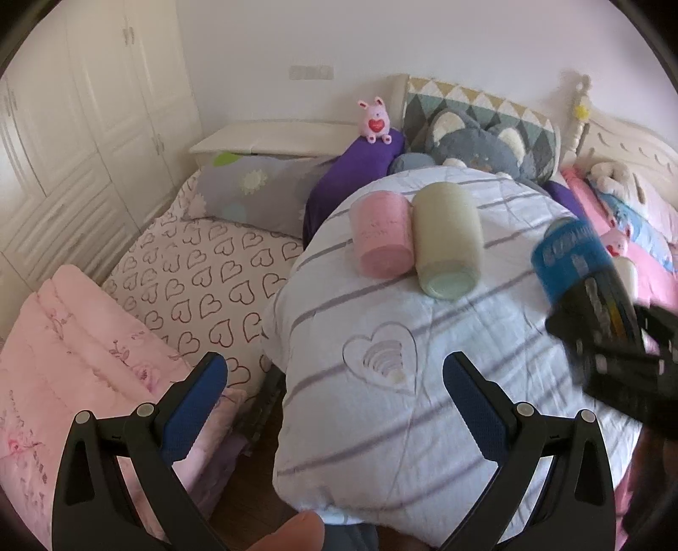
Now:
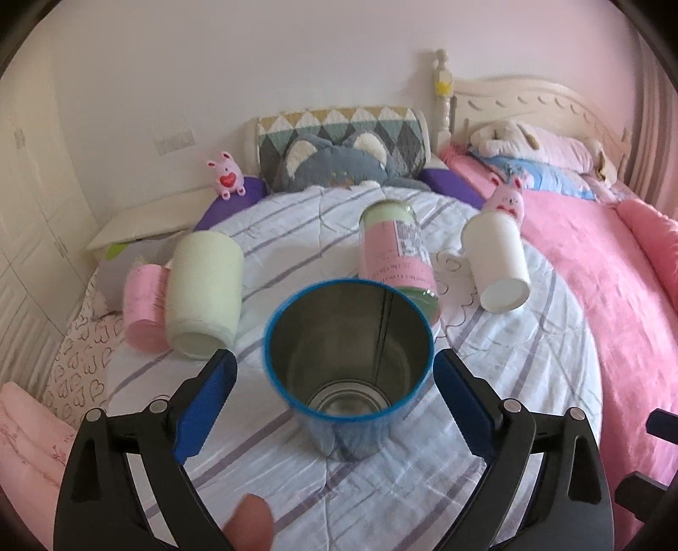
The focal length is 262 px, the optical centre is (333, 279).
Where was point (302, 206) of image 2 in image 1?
[487, 185]
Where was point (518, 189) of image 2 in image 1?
[627, 238]
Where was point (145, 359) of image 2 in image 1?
[365, 282]
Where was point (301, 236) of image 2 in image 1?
[495, 214]
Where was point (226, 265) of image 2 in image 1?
[477, 223]
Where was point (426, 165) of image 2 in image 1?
[552, 178]
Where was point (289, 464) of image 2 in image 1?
hidden
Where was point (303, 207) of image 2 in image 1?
[489, 187]
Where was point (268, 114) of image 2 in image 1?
[418, 75]
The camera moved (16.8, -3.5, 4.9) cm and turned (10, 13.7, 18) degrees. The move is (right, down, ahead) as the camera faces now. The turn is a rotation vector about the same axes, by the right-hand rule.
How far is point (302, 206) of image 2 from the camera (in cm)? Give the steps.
Match in image 1: (487, 185)
Lens distortion: too large to triangulate
Estimated depth ≈ 40.3 cm
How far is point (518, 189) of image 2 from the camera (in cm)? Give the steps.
Match in image 1: (627, 238)
Lens distortion: too large to triangulate
Estimated depth ≈ 48.6 cm
